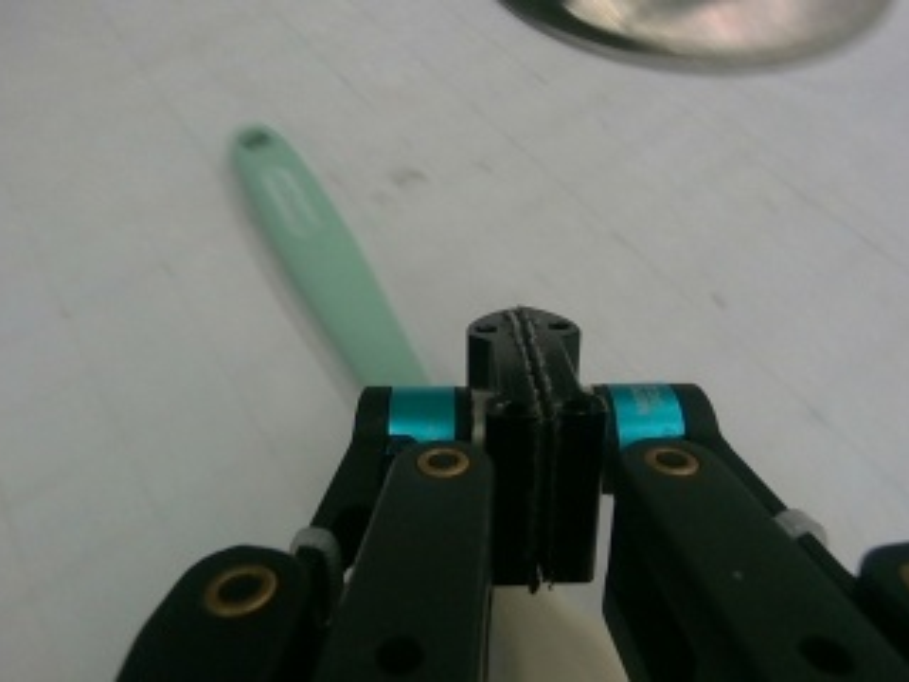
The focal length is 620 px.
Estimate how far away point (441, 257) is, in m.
0.146
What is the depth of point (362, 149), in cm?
16.7
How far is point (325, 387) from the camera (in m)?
0.128
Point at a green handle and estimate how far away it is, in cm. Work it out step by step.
Pixel: (296, 217)
Opposite edges: (296, 281), (356, 243)
Apparent size = sqrt((356 - 296)**2 + (281 - 243)**2) = 71 px
Actual size ~ 1.7 cm
Depth = focal length * actual size / apparent size = 620 * 1.7 / 71 = 14.8 cm
